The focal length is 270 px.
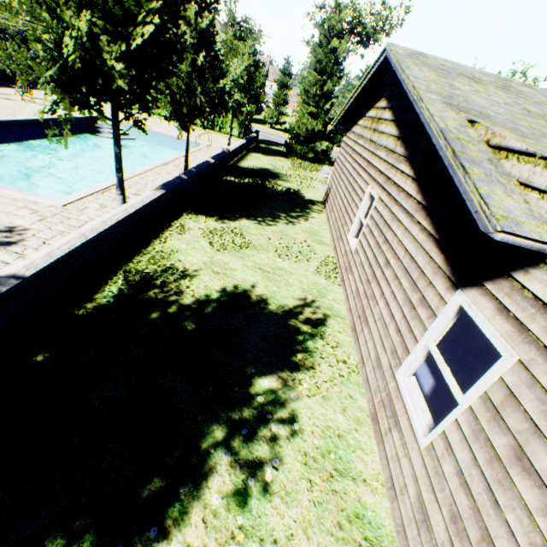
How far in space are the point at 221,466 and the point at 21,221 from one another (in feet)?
24.1

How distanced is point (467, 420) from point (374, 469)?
1.78 metres

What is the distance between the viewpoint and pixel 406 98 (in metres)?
6.38

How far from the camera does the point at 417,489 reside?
3.07m

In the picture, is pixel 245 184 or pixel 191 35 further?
pixel 245 184

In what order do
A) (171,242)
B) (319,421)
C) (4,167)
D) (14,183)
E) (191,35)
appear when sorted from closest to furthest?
(319,421), (171,242), (191,35), (14,183), (4,167)

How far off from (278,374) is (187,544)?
239 cm

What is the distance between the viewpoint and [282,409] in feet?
13.8

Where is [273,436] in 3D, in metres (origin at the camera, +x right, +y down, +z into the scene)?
(0.01, 2.29, 3.85)

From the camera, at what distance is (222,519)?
2.98 metres

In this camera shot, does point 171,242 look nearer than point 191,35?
Yes

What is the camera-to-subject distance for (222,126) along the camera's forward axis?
85.9 feet

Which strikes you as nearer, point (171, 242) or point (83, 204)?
point (171, 242)

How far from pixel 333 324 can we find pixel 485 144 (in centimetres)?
417

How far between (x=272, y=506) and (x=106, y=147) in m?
22.3

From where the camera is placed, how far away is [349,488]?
3.53 metres

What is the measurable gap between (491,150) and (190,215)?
8093mm

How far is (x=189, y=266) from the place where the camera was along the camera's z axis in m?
6.79

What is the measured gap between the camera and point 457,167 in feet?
9.25

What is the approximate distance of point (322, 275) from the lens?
26.2ft

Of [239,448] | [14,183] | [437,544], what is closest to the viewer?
[437,544]

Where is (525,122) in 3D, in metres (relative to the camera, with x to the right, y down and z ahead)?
(4.09, -2.45, 4.45)

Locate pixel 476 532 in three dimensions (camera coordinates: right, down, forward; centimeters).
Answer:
(172, 219, 232)
